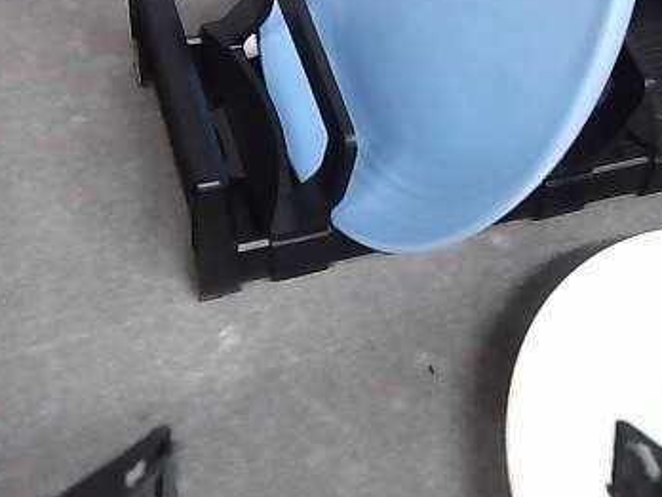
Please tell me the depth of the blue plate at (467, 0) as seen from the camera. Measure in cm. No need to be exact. 31 cm.
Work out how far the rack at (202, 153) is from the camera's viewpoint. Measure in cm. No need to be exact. 28 cm.
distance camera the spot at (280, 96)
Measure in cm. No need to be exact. 37 cm.
